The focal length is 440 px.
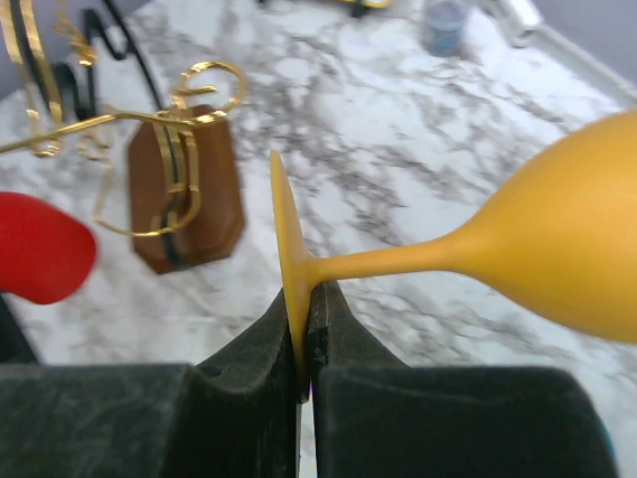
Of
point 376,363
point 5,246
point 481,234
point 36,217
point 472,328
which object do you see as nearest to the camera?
point 376,363

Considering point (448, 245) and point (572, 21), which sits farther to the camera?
point (572, 21)

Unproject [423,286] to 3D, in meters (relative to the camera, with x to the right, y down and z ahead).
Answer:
(0.113, 0.050, 0.471)

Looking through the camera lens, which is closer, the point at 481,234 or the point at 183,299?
the point at 481,234

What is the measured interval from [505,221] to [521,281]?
0.018m

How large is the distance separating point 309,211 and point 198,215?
128 millimetres

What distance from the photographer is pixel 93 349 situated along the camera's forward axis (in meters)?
0.492

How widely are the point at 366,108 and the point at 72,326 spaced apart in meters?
0.434

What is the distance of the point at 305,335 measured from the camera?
0.100 metres

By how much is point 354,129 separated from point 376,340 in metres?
0.485

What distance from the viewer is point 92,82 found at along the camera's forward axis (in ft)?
1.162

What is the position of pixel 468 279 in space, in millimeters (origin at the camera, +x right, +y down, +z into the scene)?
(161, 43, 468)

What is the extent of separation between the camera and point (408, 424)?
32 mm

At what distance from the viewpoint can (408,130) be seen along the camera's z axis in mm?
539

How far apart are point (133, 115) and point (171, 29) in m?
0.468

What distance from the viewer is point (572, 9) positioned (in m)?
0.533

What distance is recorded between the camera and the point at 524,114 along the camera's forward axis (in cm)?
52.7

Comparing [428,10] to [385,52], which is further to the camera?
[385,52]

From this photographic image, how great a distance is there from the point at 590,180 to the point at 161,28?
680 millimetres

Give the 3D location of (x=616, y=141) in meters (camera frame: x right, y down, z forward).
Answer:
(0.083, -0.027, 0.118)

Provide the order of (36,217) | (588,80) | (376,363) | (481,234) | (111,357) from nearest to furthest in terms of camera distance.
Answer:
1. (376,363)
2. (481,234)
3. (36,217)
4. (111,357)
5. (588,80)

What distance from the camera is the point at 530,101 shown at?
1.748ft

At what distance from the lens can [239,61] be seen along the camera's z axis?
23.97 inches
